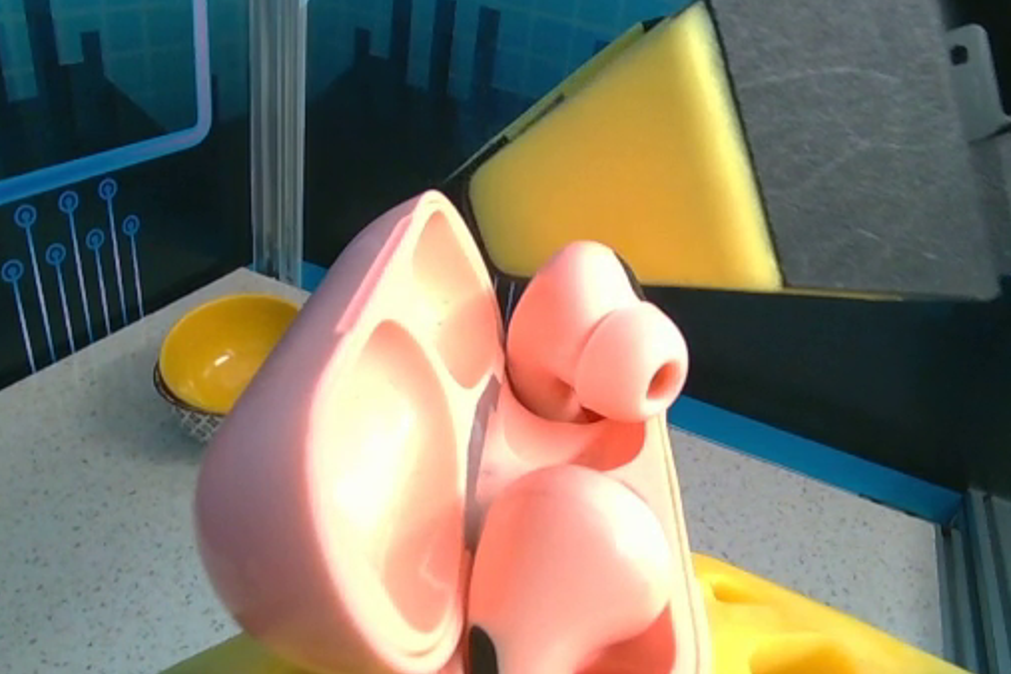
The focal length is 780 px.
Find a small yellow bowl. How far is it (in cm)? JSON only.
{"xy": [218, 347], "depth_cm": 58.1}
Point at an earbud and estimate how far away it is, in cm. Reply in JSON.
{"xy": [573, 563], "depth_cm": 5.3}
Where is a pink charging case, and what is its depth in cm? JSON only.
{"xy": [355, 467], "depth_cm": 5.2}
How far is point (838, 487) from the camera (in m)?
0.672
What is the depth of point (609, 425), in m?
0.086
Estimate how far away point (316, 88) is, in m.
0.764
